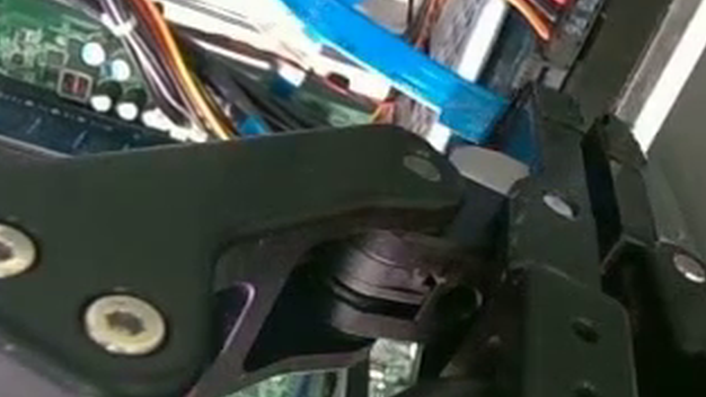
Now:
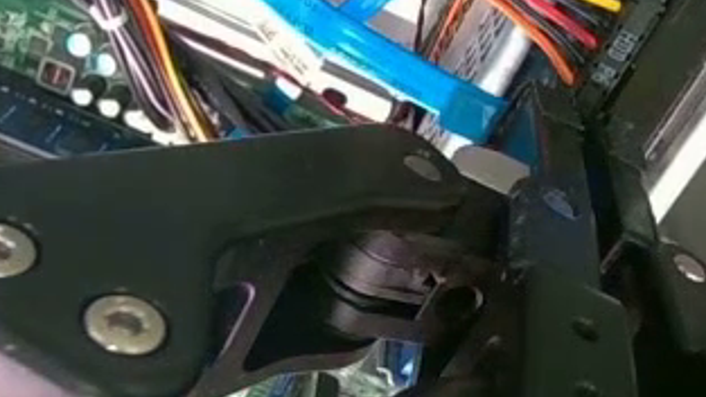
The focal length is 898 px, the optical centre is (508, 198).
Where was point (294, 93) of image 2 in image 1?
[298, 80]
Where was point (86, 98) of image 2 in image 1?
[105, 103]
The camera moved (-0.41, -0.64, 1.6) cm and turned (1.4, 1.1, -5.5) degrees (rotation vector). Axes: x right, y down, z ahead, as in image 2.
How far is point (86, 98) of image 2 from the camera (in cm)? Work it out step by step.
Match in image 1: (105, 103)
Lens distortion: small
Without the rotation = (105, 103) rotated by (-1.4, -1.1, 5.5) degrees = (95, 85)
Shift in y = 85 - 98 = -13 px
Pixels from centre = 85 - 198 = -113 px
Depth = (focal length * move down - pixels from centre * move ahead) / shift = (898 * (-0.64) - (-113) * 1.6) / (-13) = (-574.72 - (-180.8)) / (-13) = -393.92 / (-13) = 30.3 cm
